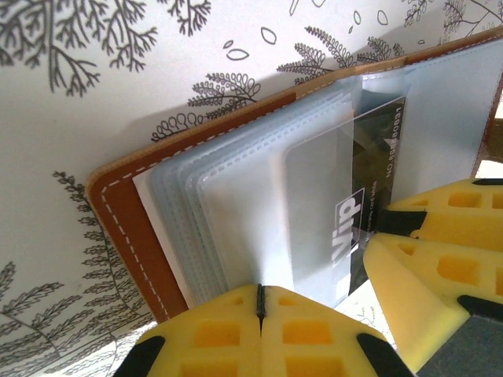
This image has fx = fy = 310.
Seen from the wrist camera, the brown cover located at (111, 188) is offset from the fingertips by 1.3 inches to the left.
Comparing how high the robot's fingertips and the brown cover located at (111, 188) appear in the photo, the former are lower.
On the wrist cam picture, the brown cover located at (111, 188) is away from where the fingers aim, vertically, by 1.7 inches up.
